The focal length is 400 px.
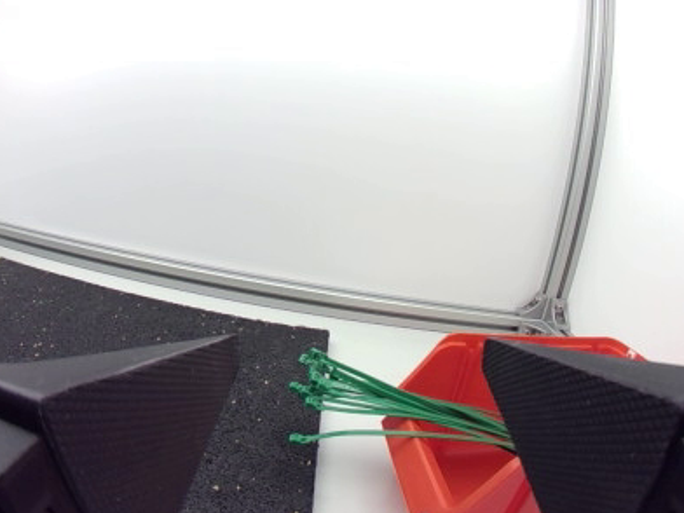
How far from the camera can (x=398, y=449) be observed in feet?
0.85

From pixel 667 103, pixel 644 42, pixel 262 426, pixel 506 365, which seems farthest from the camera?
pixel 644 42

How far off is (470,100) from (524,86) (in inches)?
4.01

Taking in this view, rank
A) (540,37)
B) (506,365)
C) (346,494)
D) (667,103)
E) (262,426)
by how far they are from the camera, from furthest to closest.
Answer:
(540,37)
(667,103)
(262,426)
(346,494)
(506,365)

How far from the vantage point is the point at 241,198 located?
62.1 cm

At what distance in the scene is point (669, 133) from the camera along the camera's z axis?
37.0 cm

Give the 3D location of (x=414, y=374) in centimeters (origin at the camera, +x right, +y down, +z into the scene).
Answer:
(5.7, 9.5, 30.4)

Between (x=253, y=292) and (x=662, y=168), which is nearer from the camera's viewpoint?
(x=662, y=168)

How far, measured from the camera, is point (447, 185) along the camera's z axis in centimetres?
60.8

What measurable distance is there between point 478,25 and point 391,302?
475 millimetres

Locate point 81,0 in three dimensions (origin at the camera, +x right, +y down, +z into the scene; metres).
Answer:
(-0.519, -0.486, 0.524)

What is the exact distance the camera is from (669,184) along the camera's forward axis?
37.3 cm

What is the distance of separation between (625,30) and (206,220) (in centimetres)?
77.2

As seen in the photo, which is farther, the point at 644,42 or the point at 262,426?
the point at 644,42

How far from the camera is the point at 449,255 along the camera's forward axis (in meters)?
0.64

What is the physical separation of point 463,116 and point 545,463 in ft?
1.96

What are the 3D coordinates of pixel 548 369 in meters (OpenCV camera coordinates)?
(0.040, 0.022, 0.068)

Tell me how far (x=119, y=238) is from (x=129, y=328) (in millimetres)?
285

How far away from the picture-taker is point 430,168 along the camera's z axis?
60.2cm

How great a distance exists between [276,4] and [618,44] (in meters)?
0.57

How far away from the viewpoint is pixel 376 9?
1.764 feet

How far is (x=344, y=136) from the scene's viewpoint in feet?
1.95

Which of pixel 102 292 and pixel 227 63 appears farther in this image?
pixel 227 63
